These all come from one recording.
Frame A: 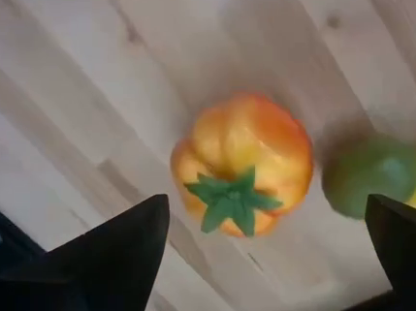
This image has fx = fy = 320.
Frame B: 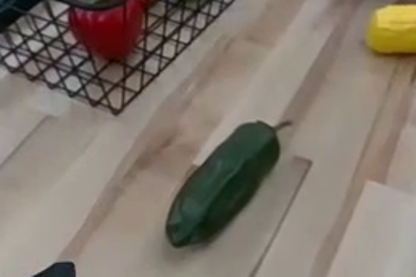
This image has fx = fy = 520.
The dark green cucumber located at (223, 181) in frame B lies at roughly 0.37 metres from the camera.
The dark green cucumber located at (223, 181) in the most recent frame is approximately 0.04 metres in width.
